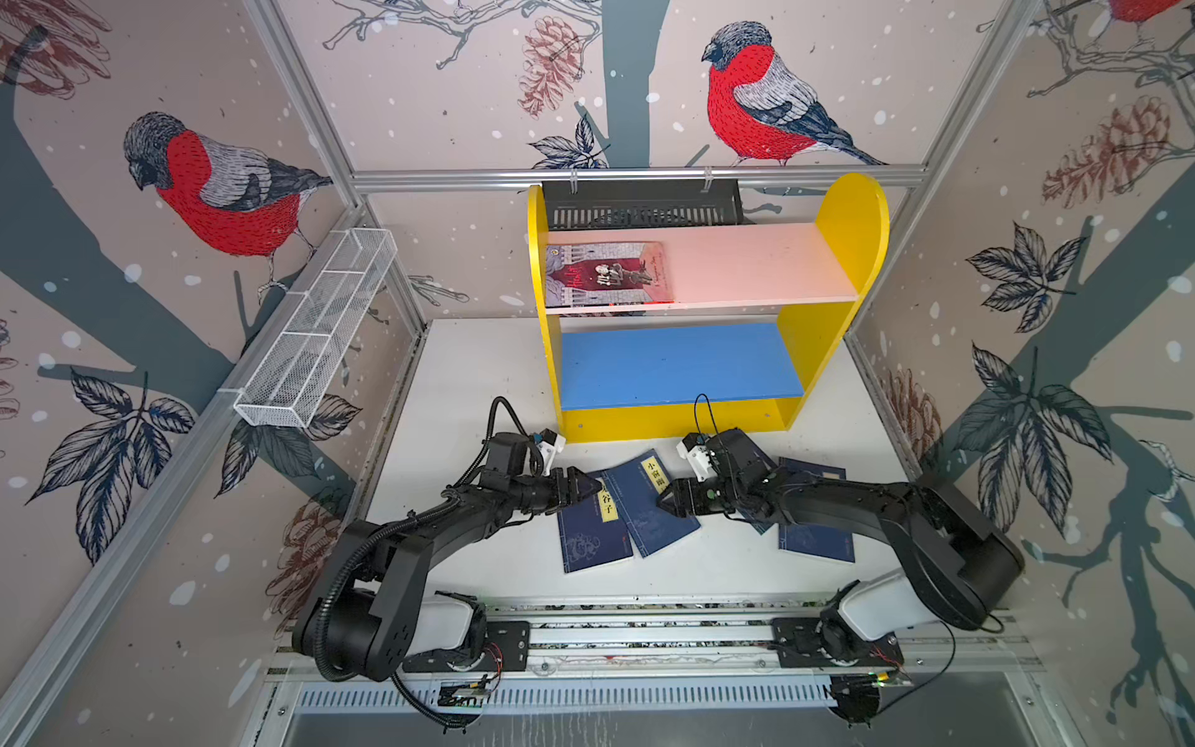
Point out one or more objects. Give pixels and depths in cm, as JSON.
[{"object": "red illustrated book", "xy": [579, 274], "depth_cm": 72.1}, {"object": "white wire mesh basket", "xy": [338, 290], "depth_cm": 85.7}, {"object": "yellow shelf with coloured boards", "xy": [756, 312], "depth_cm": 125.6}, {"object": "aluminium base rail", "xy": [455, 646], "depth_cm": 62.6}]
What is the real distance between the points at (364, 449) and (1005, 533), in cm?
126.5
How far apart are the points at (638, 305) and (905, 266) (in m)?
0.769
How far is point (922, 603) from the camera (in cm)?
47.8
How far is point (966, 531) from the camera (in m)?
0.481
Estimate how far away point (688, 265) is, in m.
0.749
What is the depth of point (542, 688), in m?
0.711
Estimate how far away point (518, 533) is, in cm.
87.1
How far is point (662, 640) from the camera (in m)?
0.762
